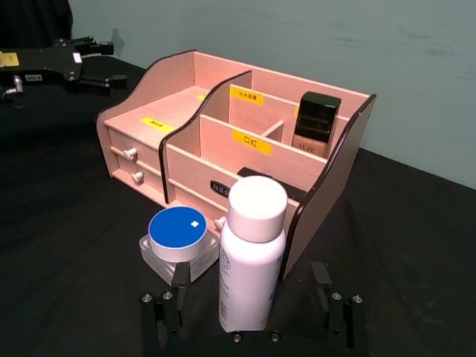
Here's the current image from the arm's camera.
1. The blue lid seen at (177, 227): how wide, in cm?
Looks like 5.2 cm.
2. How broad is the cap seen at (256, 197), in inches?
Something like 1.3 in.
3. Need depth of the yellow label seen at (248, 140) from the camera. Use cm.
Depth: 31.8 cm.
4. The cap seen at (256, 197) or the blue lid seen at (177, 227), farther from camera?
It's the blue lid.
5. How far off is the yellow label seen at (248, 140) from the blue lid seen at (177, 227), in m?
~0.119 m
